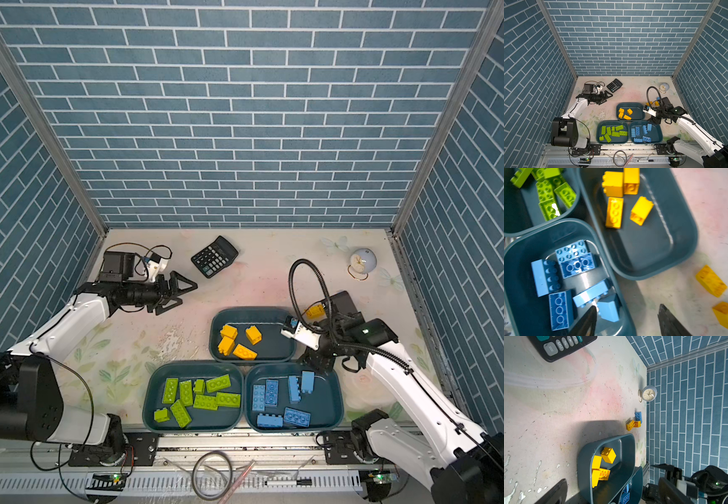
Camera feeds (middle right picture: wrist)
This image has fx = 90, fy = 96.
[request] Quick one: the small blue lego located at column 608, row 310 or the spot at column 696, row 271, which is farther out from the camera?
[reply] The spot at column 696, row 271 is more distant.
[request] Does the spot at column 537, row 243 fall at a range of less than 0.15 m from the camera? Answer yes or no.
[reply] no
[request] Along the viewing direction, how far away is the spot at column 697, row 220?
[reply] 0.222 m, roughly.
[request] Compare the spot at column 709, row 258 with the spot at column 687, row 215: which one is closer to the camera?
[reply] That's the spot at column 687, row 215.
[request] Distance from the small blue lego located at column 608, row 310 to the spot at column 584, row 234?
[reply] ~0.148 m
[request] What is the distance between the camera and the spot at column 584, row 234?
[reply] Around 0.211 m.
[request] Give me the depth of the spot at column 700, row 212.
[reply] Its depth is about 0.224 m.
